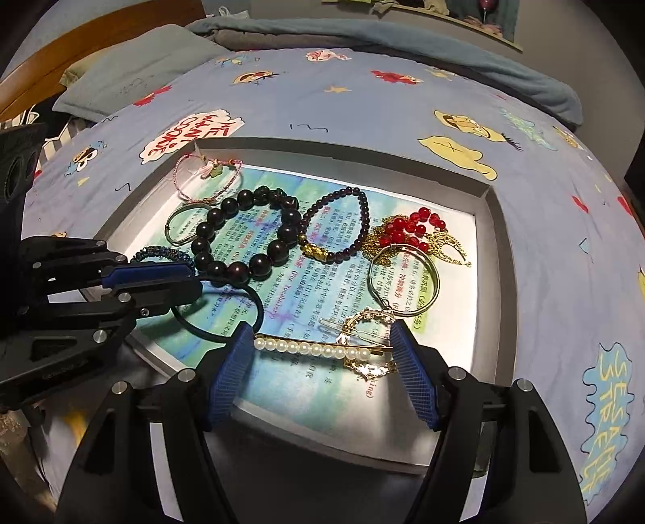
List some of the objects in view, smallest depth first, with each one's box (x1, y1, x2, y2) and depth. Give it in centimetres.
- printed paper sheet: [130, 166, 476, 466]; 11.1 cm
- gold hair claw: [319, 307, 396, 381]; 11.8 cm
- black hair tie: [170, 276, 264, 344]; 13.2 cm
- silver bangle: [367, 244, 440, 317]; 14.1 cm
- black bead bracelet: [191, 186, 302, 287]; 14.7 cm
- red bead bracelet: [379, 207, 446, 252]; 16.8 cm

